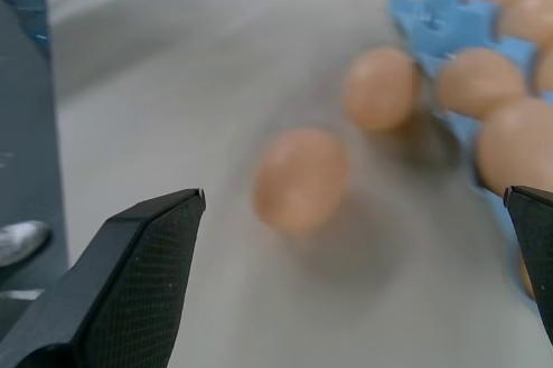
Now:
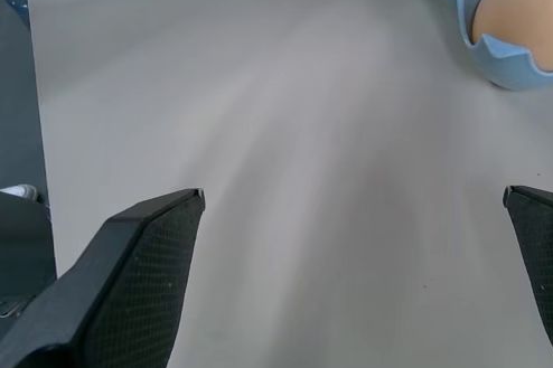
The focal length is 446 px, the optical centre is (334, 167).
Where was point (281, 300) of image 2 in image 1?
out of view
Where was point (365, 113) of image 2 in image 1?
[405, 344]
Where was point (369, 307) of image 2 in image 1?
out of view
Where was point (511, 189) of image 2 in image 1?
on the gripper
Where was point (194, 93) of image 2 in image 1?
[230, 295]
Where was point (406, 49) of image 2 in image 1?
[445, 253]
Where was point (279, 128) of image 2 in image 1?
[318, 357]
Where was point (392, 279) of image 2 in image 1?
out of view
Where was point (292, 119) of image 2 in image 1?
[332, 345]
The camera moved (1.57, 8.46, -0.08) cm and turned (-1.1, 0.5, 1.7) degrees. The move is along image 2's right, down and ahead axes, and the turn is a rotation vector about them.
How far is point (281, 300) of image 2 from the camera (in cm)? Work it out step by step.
Match in image 1: out of view, so can't triangulate
Depth ≈ 12.5 cm
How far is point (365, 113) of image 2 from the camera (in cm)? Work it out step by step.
Match in image 1: (405, 344)
Lens distortion: small
Corrected for the turn = (405, 344) rotated by (1.1, -0.5, -1.7) degrees = (406, 332)
Parallax in y = 332 - 113 = 219 px
Pixels from centre = 332 - 167 = 165 px
Depth = (focal length · move down - pixels from centre · move ahead) / parallax = (446 · 8.46 - 165 · (-0.08)) / 219 = (3773.16 - (-13.2)) / 219 = 3786.36 / 219 = 17.3 cm
